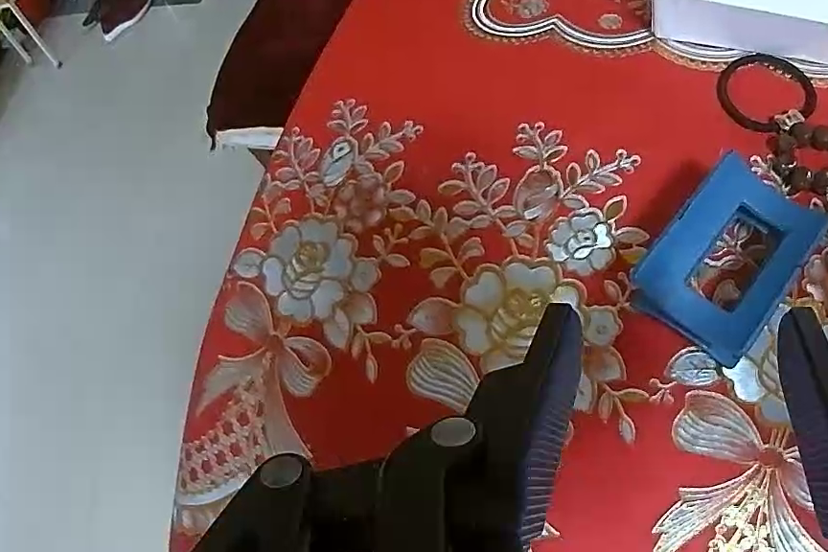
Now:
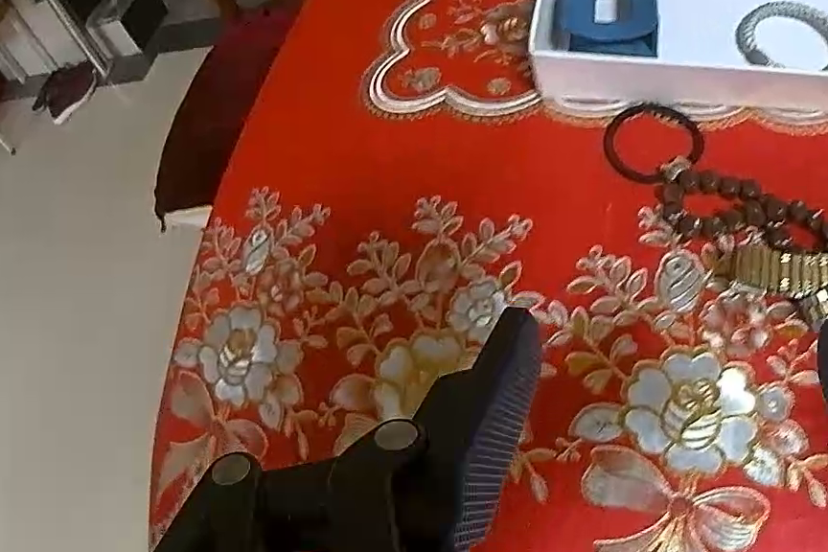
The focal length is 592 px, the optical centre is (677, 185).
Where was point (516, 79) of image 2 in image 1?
[627, 16]
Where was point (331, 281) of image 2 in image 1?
[418, 199]
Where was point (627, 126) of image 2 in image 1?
[740, 73]
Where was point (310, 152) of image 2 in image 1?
[404, 69]
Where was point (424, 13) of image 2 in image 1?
out of view
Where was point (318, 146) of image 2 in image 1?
[413, 63]
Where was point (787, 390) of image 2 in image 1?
out of view
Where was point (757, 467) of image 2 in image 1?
out of view
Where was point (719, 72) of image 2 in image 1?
out of view
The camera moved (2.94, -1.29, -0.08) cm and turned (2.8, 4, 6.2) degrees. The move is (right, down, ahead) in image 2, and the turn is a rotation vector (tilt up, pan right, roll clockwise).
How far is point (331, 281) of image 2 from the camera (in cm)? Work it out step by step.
In image 1: (418, 199)
Lens distortion: too large to triangulate
Estimated depth ≈ 23.1 cm
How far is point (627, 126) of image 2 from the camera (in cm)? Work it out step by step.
In image 1: (740, 73)
Lens distortion: small
Without the rotation = (740, 73) rotated by (-2.8, -4, -6.2) degrees = (687, 99)
Parallax in x = 687 − 627 = 60 px
Pixels from centre = 687 − 677 = 10 px
Depth = (focal length × move right − pixels from centre × move ahead) / parallax = (592 × 2.94 − 10 × (-0.08)) / 60 = (1740.48 − (-0.8)) / 60 = 1741.28 / 60 = 29.0 cm
